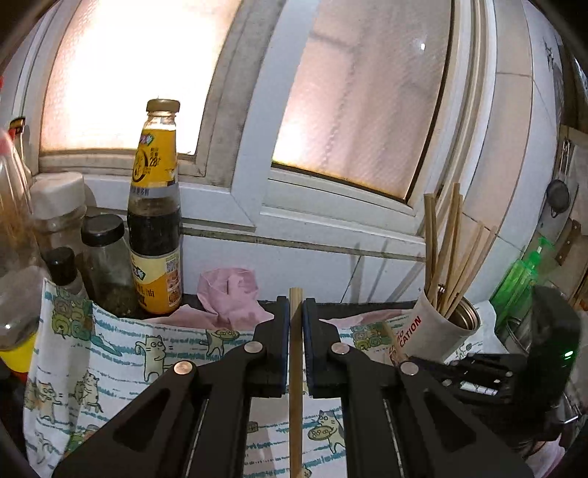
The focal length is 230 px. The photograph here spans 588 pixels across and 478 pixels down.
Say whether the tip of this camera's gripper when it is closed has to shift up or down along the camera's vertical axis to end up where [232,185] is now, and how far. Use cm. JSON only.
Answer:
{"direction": "up", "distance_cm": 10.2}

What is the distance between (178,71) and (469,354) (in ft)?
1.55

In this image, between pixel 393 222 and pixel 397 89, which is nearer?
pixel 397 89

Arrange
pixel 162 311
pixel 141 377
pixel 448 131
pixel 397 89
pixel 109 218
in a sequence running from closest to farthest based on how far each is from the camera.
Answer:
pixel 141 377 → pixel 109 218 → pixel 162 311 → pixel 397 89 → pixel 448 131

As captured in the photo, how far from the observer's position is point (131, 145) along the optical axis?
0.22 metres

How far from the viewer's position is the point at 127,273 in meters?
0.21

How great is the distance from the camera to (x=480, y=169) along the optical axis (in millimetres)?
298

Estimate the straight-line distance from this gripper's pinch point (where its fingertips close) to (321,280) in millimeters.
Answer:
207

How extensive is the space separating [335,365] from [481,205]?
41.3cm

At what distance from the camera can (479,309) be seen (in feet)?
1.00

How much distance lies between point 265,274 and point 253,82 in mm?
241

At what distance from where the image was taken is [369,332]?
0.30 meters

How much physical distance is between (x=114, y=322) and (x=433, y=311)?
1.023 feet

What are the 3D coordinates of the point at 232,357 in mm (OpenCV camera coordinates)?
(-21, 40, 71)

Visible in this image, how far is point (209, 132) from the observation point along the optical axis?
0.740ft

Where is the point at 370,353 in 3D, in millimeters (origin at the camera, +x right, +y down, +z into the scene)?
(108, 149, 275)

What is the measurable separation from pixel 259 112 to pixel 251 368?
22.9cm

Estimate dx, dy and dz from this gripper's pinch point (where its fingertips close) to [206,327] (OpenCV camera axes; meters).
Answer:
(-0.092, 0.054, 0.090)

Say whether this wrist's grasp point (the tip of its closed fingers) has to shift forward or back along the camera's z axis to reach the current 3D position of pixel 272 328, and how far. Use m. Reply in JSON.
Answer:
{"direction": "back", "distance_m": 0.037}

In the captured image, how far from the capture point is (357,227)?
33.8 cm

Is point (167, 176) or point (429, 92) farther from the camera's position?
point (429, 92)

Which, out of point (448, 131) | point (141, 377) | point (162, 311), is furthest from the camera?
point (448, 131)

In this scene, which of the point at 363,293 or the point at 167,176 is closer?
the point at 167,176

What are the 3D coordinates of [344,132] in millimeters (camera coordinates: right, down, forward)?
(84, -183, 327)

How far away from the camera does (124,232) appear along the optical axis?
19.9 centimetres

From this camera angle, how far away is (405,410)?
1.91 inches

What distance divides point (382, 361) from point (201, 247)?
28.3 centimetres
